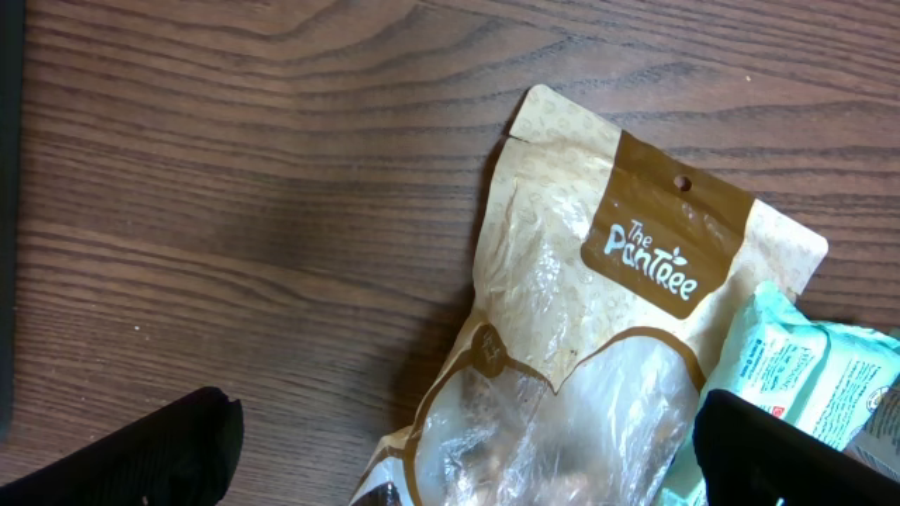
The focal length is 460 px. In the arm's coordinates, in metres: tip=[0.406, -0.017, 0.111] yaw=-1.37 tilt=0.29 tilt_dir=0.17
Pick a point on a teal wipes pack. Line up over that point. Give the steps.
Teal wipes pack: at (813, 370)
Spot straight below the gripper: (447, 285)
Gap right in the image ≈ 0.148 m
Gap up in the image ≈ -0.025 m
Image right, in the arm's axes = (cos(yaw), sin(yaw)) = (cos(-1.37), sin(-1.37)) = (0.199, -0.980)
Image up, in the arm's axes = (-sin(yaw), cos(yaw)) = (0.980, 0.199)
Move = gap right * image right + gap up * image up = 0.148 * (0.199, -0.980) + (-0.025) * (0.980, 0.199) = (0.005, -0.150) m
New position = tip + move = (0.406, -0.017) + (0.005, -0.150) = (0.411, -0.167) m
Length of the move = sqrt(0.005^2 + (-0.150)^2) = 0.150 m
Lined up before the move (within 0.02 m)? 0.150 >= 0.02, so no
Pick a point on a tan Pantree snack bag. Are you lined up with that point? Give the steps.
Tan Pantree snack bag: at (629, 248)
Spot straight below the gripper: (447, 285)
Gap right in the image ≈ 0.072 m
Gap up in the image ≈ 0.022 m
Image right, in the arm's axes = (cos(yaw), sin(yaw)) = (cos(-1.37), sin(-1.37)) = (0.199, -0.980)
Image up, in the arm's axes = (-sin(yaw), cos(yaw)) = (0.980, 0.199)
Move = gap right * image right + gap up * image up = 0.072 * (0.199, -0.980) + 0.022 * (0.980, 0.199) = (0.036, -0.066) m
New position = tip + move = (0.406, -0.017) + (0.036, -0.066) = (0.442, -0.083) m
Length of the move = sqrt(0.036^2 + (-0.066)^2) = 0.075 m
Lined up (within 0.02 m)? 0.075 >= 0.02, so no
